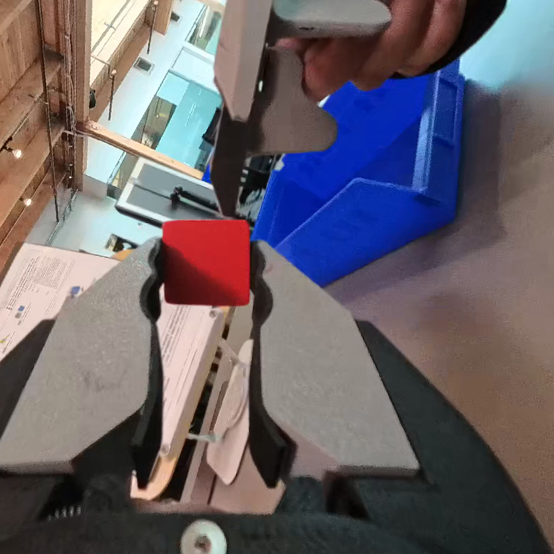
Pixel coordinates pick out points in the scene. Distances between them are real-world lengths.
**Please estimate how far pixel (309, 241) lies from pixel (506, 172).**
0.174 metres.

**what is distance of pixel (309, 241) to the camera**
0.429 metres.

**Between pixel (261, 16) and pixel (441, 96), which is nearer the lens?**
Pixel (261, 16).

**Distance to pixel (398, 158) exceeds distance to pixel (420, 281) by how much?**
0.132 metres.

